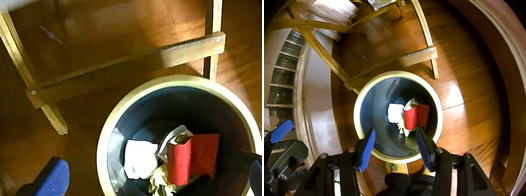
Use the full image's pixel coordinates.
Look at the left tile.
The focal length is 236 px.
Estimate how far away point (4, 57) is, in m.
0.578
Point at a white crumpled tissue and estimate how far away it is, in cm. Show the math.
Position in the image: (139, 158)
Opposite edges: (140, 140), (140, 178)
Size in the image = 178 - 140 = 38 px
Actual size ≈ 8.2 cm
Distance = focal length · actual size / size in the image = 236 · 8.2 / 38 = 50.9 cm
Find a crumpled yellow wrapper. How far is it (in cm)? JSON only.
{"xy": [161, 185], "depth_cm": 47.2}
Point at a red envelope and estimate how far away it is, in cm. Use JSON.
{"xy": [193, 157], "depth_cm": 46.1}
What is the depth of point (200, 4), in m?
0.680
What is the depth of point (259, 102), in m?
0.608
